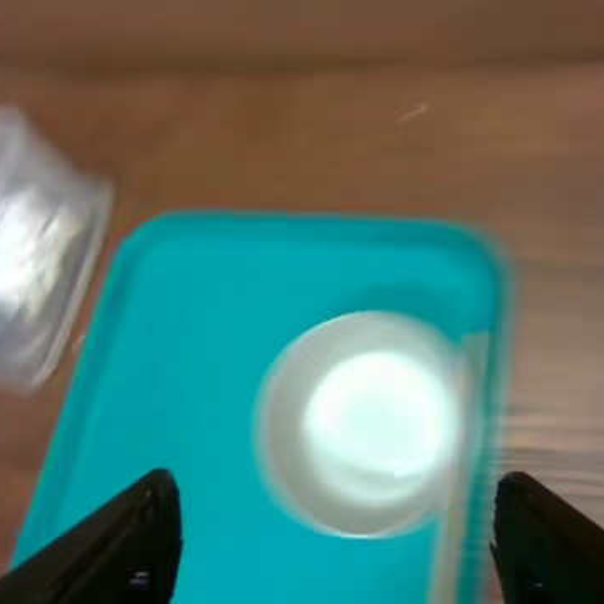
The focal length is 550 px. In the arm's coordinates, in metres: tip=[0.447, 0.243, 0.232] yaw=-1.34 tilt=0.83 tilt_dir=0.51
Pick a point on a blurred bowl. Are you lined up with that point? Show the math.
Blurred bowl: pixel (364, 425)
Where the gripper would land if lowered vertically: (455, 504)
Error right in the image ≈ -0.048 m
Error up in the image ≈ 0.042 m
Image right, in the arm's axes = (cos(yaw), sin(yaw)) = (cos(-1.34), sin(-1.34)) = (0.229, -0.973)
Image up, in the arm's axes = (-sin(yaw), cos(yaw)) = (0.973, 0.229)
Move = error right × image right + error up × image up = -0.048 × (0.229, -0.973) + 0.042 × (0.973, 0.229) = (0.030, 0.056) m
Goal = tip + move = (0.447, 0.243) + (0.030, 0.056) = (0.477, 0.299) m
Length of the move = √(0.030² + 0.056²) = 0.064 m
Lined up (within 0.02 m)? 0.064 ≥ 0.02, so no
